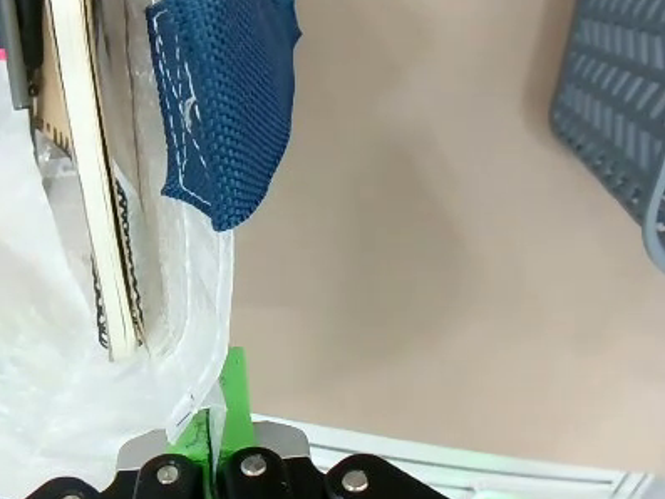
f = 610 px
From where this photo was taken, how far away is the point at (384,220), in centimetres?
34.4 centimeters
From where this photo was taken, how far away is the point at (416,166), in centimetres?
33.2 centimeters
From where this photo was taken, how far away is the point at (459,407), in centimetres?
40.1 centimeters
